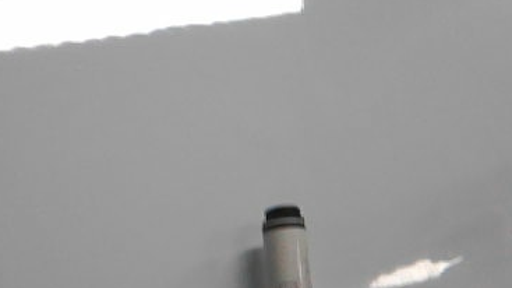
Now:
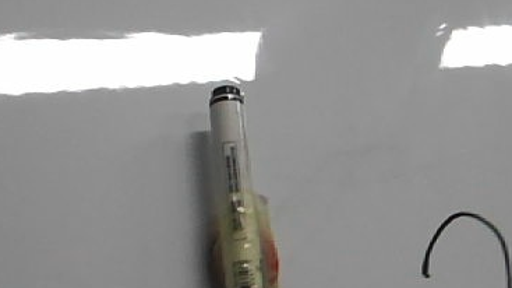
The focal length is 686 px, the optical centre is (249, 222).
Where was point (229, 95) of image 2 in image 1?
[287, 220]
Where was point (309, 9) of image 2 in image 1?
[380, 57]
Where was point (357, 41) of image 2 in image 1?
[440, 91]
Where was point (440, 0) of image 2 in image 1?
out of view
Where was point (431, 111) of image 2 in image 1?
out of view
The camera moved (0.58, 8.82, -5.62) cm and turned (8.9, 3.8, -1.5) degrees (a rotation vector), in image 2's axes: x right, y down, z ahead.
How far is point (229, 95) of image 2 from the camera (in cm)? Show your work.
In image 1: (287, 220)
Lens distortion: small
Corrected for the turn = (287, 220) rotated by (-8.9, -3.8, 1.5) degrees = (240, 328)
Disparity in y = 328 - 95 = 233 px
Pixels from centre = 328 - 222 = 106 px
Depth = (focal length × move down - pixels from centre × move ahead) / disparity = (686 × 8.82 - 106 × (-5.62)) / 233 = (6050.52 - (-595.72)) / 233 = 6646.24 / 233 = 28.5 cm
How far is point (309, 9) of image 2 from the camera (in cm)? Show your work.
In image 1: (380, 57)
Lens distortion: small
Corrected for the turn = (380, 57) rotated by (-8.9, -3.8, 1.5) degrees = (333, 170)
Disparity in y = 170 - 9 = 161 px
Pixels from centre = 170 - 222 = -52 px
Depth = (focal length × move down - pixels from centre × move ahead) / disparity = (686 × 8.82 - (-52) × (-5.62)) / 161 = (6050.52 - 292.24) / 161 = 5758.28 / 161 = 35.8 cm
